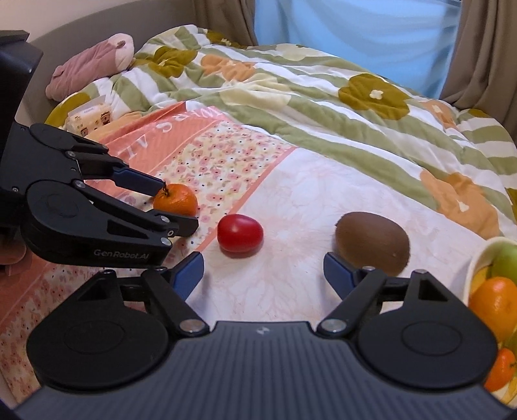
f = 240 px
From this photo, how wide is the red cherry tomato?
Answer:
3.6 centimetres
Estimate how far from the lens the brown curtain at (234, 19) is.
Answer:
112.9 centimetres
